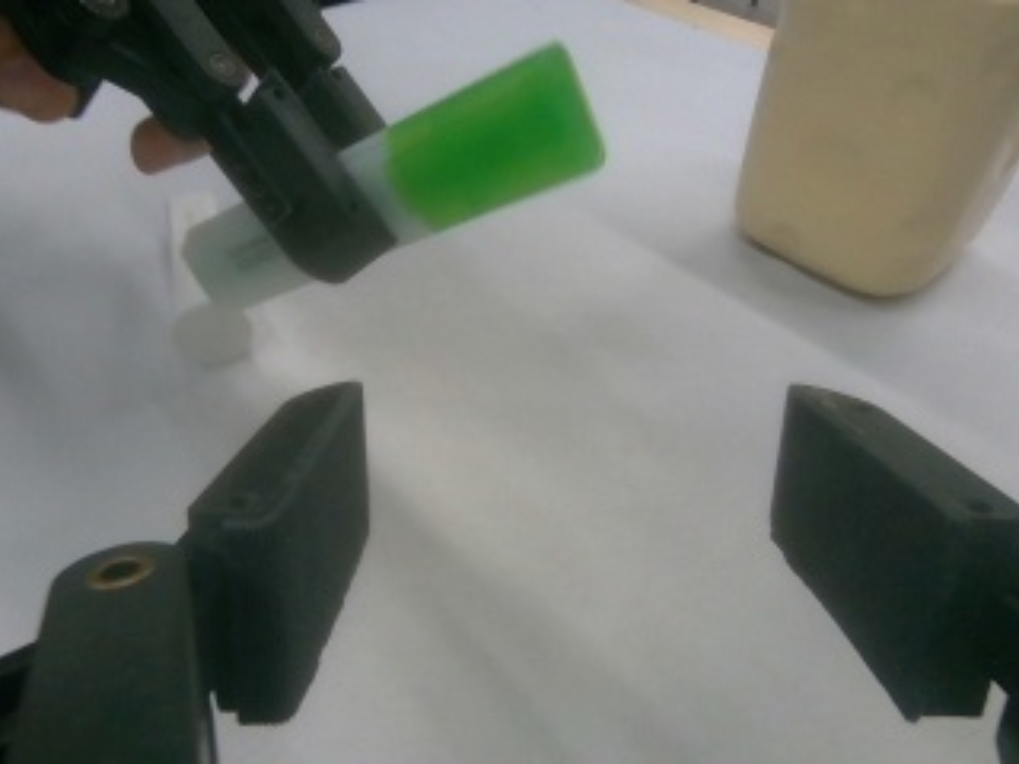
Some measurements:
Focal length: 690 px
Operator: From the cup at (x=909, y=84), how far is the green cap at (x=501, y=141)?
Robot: 156 mm
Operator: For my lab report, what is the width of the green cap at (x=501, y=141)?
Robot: 23 mm
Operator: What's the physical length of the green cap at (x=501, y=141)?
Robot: 44 mm
